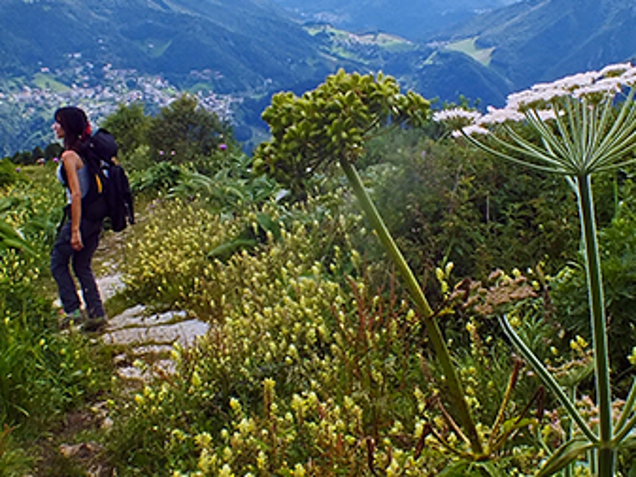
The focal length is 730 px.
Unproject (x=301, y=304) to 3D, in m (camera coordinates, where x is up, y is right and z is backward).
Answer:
(-0.49, -0.13, -5.37)

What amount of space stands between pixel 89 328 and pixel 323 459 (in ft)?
15.9

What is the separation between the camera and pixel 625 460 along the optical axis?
112 inches

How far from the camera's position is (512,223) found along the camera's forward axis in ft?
19.2

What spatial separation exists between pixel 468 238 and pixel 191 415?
10.2 feet

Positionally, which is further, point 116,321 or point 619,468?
point 116,321

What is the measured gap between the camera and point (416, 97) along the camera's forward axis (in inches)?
83.0

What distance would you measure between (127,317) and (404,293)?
11.8ft

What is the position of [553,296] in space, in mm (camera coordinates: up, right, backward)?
(-346, 1395, -4315)

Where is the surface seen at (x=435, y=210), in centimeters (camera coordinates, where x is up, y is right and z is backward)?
(26, 108, -675)

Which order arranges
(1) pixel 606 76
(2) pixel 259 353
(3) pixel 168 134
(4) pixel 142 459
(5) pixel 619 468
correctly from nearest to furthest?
(1) pixel 606 76 < (5) pixel 619 468 < (4) pixel 142 459 < (2) pixel 259 353 < (3) pixel 168 134

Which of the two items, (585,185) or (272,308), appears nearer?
(585,185)

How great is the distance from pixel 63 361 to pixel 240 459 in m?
2.69

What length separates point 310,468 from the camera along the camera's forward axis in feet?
10.4

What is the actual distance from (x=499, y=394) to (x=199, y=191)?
34.4ft

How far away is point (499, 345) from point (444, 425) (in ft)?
6.06

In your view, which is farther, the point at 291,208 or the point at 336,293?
the point at 291,208

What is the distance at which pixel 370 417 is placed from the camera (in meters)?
3.83

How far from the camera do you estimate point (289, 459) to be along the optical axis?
3.54 m

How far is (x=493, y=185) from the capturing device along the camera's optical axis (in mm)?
6775

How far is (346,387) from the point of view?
4.19 meters

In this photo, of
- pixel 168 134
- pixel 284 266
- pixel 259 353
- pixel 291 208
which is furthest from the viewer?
pixel 168 134

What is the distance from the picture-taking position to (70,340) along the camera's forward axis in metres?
6.07
